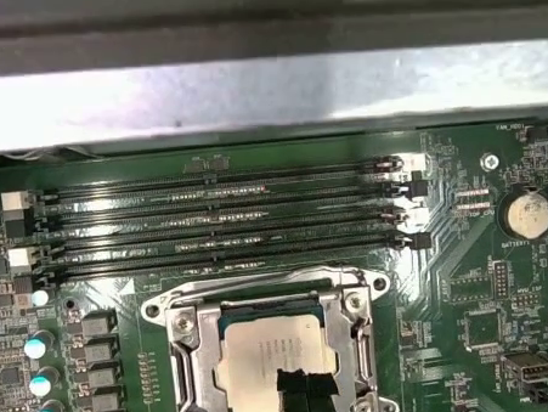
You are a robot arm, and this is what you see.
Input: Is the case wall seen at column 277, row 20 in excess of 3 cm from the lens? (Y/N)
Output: Y
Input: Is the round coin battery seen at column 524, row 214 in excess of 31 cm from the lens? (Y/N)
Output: N
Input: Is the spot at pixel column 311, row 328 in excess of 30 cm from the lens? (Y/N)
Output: N
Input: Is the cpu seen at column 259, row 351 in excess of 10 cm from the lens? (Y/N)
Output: Y
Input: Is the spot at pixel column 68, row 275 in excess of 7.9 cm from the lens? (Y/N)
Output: Y
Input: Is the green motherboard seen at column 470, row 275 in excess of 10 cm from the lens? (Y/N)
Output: Y
